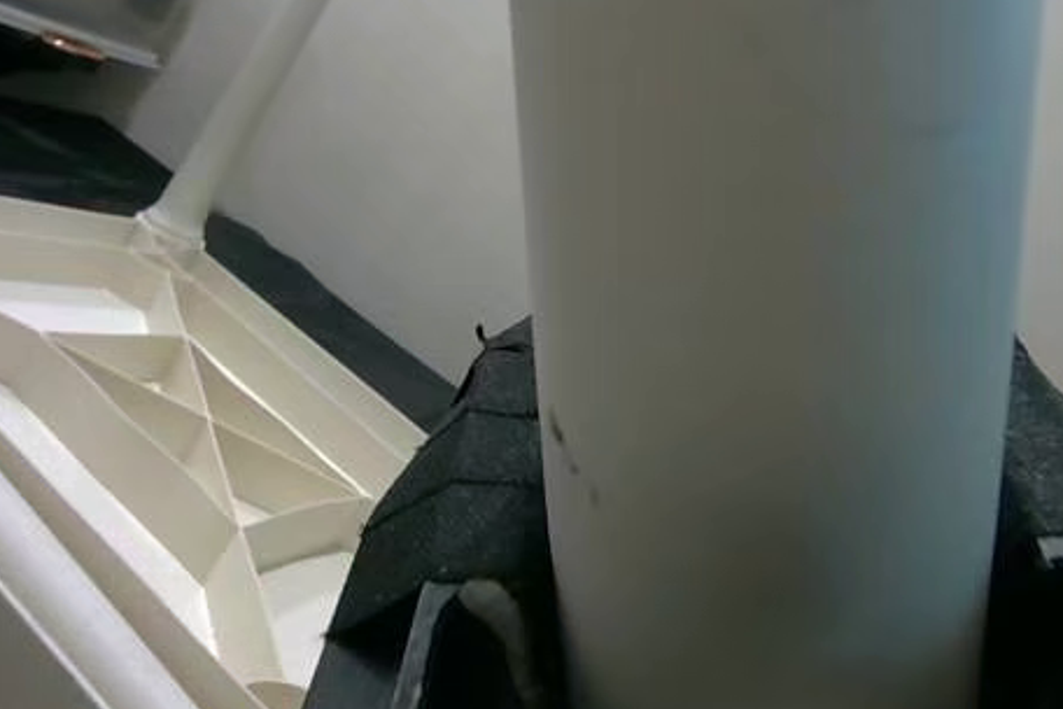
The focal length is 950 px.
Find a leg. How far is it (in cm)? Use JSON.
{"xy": [777, 122], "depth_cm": 5.3}
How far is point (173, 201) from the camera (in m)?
0.774
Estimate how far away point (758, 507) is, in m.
0.055
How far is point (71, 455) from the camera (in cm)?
48.1
